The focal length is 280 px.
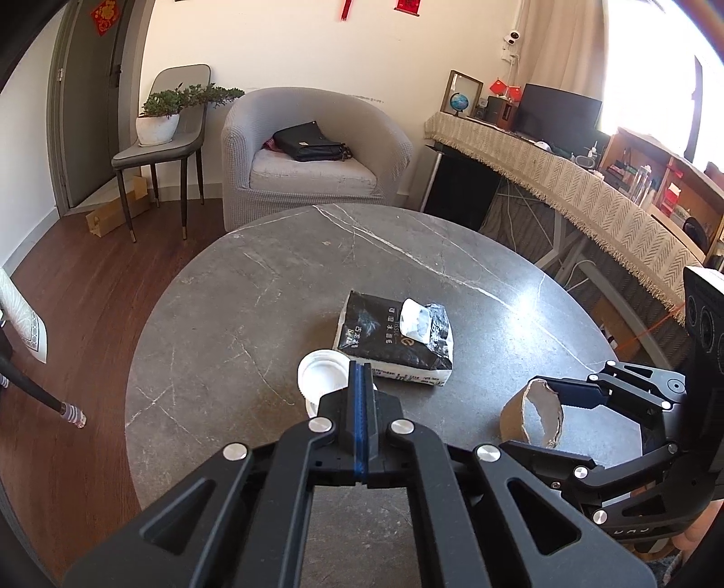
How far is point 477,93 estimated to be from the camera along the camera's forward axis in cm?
126.8

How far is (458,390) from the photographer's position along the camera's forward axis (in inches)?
6.86

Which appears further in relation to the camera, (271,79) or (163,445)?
(271,79)

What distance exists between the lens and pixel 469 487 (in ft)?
0.206

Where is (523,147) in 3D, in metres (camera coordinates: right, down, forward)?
(0.645, -0.601, 0.832)

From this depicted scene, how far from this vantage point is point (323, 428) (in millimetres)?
79

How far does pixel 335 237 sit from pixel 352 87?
1419 millimetres

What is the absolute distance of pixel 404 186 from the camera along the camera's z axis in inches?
65.20

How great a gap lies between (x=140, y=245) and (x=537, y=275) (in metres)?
1.458

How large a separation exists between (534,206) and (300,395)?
5.293 ft

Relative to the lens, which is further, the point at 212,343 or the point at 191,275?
the point at 191,275

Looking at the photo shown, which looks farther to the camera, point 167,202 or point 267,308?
point 167,202

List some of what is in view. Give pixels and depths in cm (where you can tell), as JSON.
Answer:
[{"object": "cloth-covered desk", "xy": [565, 172], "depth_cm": 67.5}, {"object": "ring", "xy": [534, 415]}, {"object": "cap", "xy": [321, 372], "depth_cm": 14.5}, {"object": "grey armchair", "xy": [313, 175], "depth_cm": 92.4}, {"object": "potted plant", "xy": [158, 121], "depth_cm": 76.8}]

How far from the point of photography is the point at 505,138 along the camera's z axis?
3.005ft

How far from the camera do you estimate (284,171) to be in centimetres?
89.2

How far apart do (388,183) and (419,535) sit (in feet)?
3.618

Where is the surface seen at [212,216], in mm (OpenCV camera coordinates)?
(-769, -435, 1265)

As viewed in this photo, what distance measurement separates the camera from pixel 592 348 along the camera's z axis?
0.789 ft
